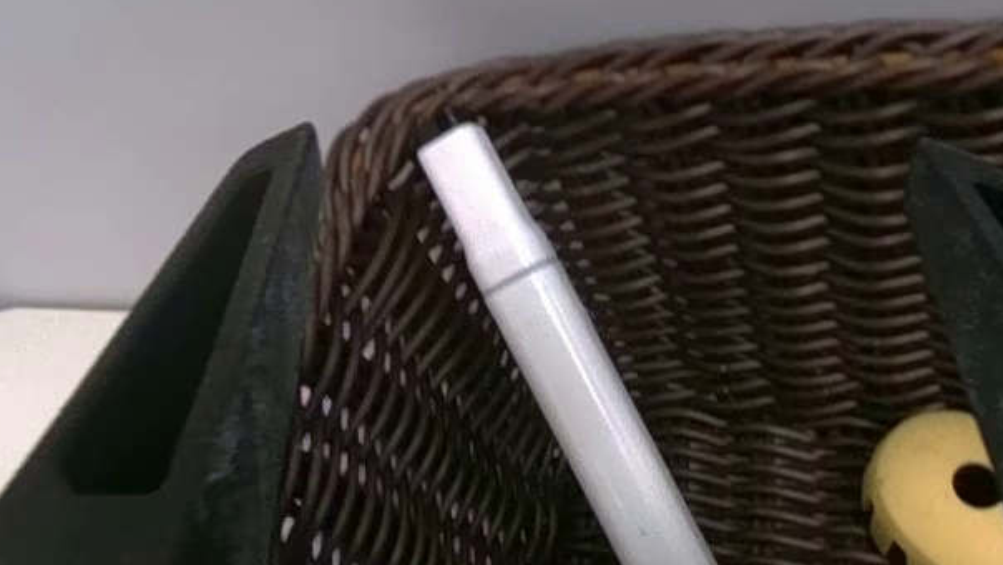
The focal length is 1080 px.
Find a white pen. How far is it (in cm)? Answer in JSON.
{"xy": [598, 426], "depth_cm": 20.2}
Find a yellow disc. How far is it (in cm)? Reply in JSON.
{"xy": [939, 517], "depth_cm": 21.7}
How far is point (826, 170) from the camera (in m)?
0.216
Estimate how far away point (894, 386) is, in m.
0.251
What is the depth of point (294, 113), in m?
0.271
